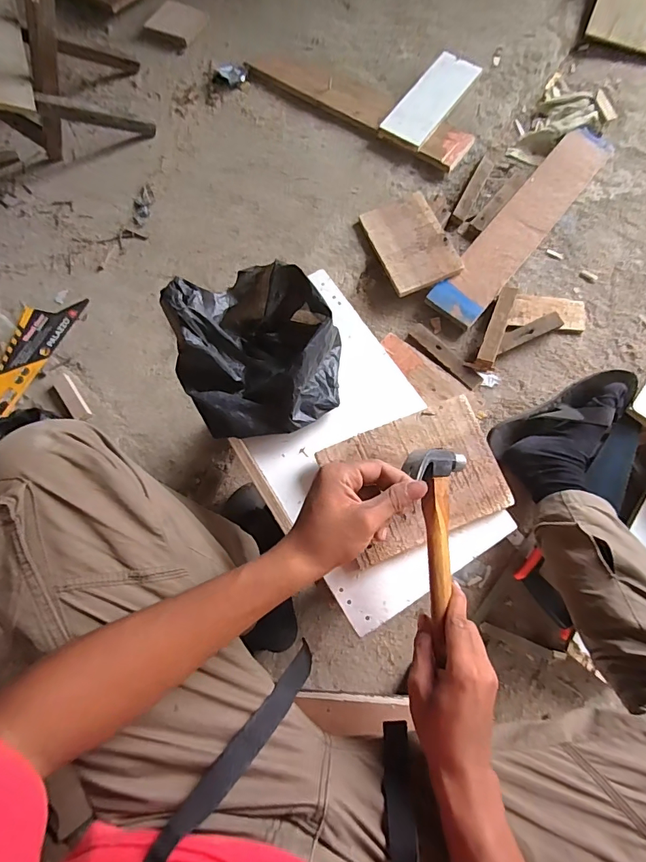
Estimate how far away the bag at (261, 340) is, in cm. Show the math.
Edges: (177, 347), (341, 347)
Actual size ≈ 19.7 cm
Apparent size = 341 - 177 = 164 px
Focal length ≈ 420 px
Distance = focal length × actual size / apparent size = 420 × 19.7 / 164 = 50.5 cm
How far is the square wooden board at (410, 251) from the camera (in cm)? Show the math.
Edges: (389, 202), (433, 285)
Actual size ≈ 19.0 cm
Apparent size = √((433 - 389)² + (285 - 202)²) = 94 px
Distance = focal length × actual size / apparent size = 420 × 19.0 / 94 = 84.9 cm
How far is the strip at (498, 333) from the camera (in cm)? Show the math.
Edges: (511, 286), (481, 371)
Actual size ≈ 17.1 cm
Apparent size = √((511 - 481)² + (371 - 286)²) = 90 px
Distance = focal length × actual size / apparent size = 420 × 17.1 / 90 = 79.8 cm
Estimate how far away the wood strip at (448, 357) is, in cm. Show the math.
Edges: (409, 329), (479, 383)
Actual size ≈ 17.1 cm
Apparent size = √((479 - 409)² + (383 - 329)²) = 88 px
Distance = focal length × actual size / apparent size = 420 × 17.1 / 88 = 81.6 cm
